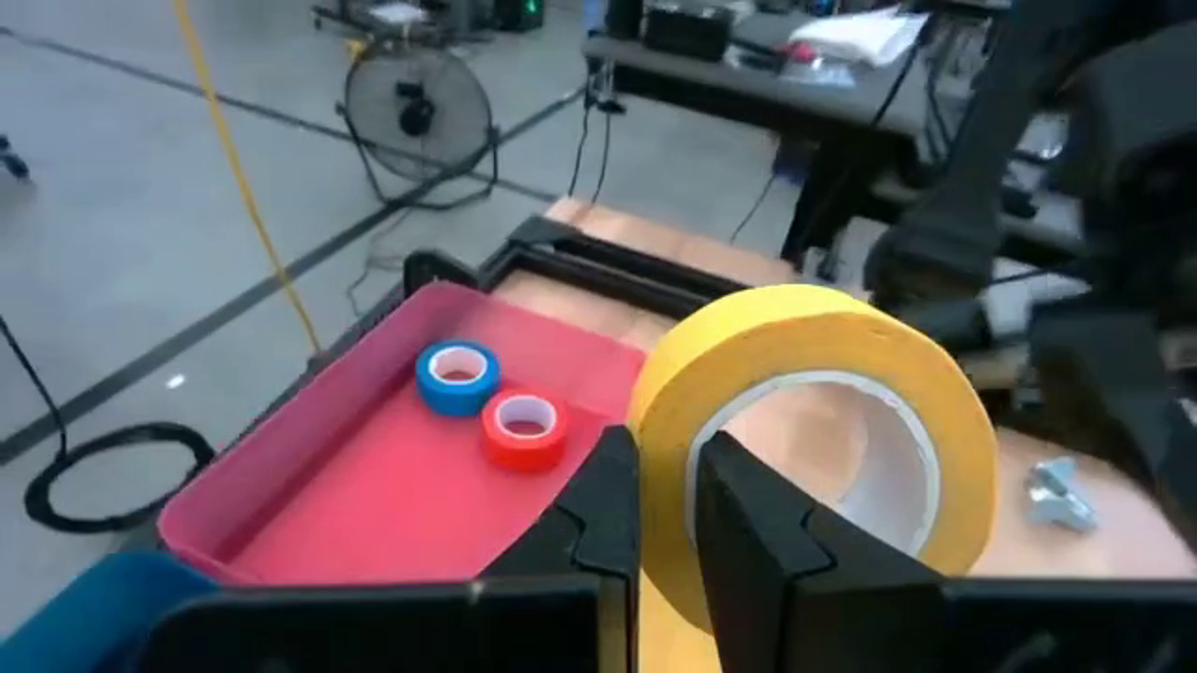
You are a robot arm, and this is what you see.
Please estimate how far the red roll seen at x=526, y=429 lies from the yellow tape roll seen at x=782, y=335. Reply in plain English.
roughly 36.7 centimeters
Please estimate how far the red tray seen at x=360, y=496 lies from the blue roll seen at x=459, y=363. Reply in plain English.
roughly 12.1 centimeters
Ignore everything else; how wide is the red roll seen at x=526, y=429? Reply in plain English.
About 5.6 centimeters across.
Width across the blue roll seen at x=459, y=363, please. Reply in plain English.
That'd be about 5.8 centimeters.
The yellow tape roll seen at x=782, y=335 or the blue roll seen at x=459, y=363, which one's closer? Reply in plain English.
The yellow tape roll is closer.
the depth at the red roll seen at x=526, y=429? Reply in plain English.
The red roll seen at x=526, y=429 sits about 44.0 centimeters away.
